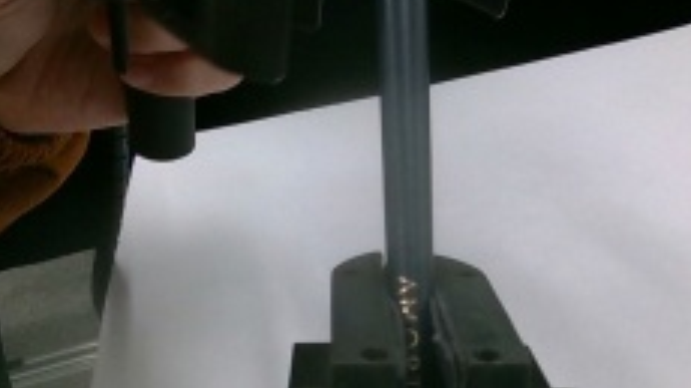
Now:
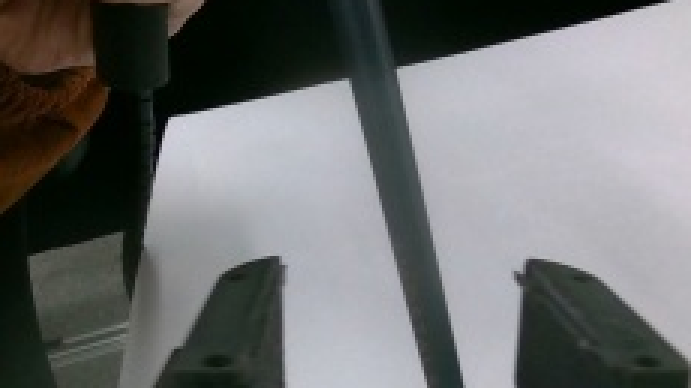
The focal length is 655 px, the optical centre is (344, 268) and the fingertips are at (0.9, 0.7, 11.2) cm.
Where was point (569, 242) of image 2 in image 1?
[530, 271]
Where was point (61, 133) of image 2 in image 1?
[42, 179]
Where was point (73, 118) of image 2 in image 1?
[55, 165]
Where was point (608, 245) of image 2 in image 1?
[564, 275]
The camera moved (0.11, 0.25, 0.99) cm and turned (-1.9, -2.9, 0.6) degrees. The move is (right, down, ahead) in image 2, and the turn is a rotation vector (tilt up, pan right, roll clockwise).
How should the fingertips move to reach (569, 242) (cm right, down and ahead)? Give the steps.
Match in image 1: (530, 271)
Lens distortion: small
With the camera's turn undone = (530, 271) rotated by (1.9, 2.9, -0.6) degrees = (566, 247)
Disparity in y = 247 - 242 = 5 px, too small to triangulate
Depth ~ 29.5 cm
Right of the camera = (x - centre x) * depth / focal length = (569 - 344) * 29.5 / 655 = 10.1 cm
Down from the camera = (y - centre y) * depth / focal length = (242 - 268) * 29.5 / 655 = -1.2 cm
Offset = (right, down, depth) - fingertips = (10.1, -1.2, 29.5) - (0.9, 0.7, 11.2) = (9.2, -1.9, 18.3) cm
If I closed now, would that point be between the fingertips? no
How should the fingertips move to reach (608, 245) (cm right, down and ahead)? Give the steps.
Match in image 1: (564, 275)
Lens distortion: small
With the camera's turn undone = (564, 275) rotated by (1.9, 2.9, -0.6) degrees = (602, 251)
Disparity in x = 602 - 608 = -6 px, too small to triangulate
Depth ~ 28.9 cm
Right of the camera = (x - centre x) * depth / focal length = (608 - 344) * 28.9 / 655 = 11.6 cm
Down from the camera = (y - centre y) * depth / focal length = (245 - 268) * 28.9 / 655 = -1.0 cm
Offset = (right, down, depth) - fingertips = (11.6, -1.0, 28.9) - (0.9, 0.7, 11.2) = (10.7, -1.7, 17.7) cm
If I closed now, would that point be between the fingertips? no
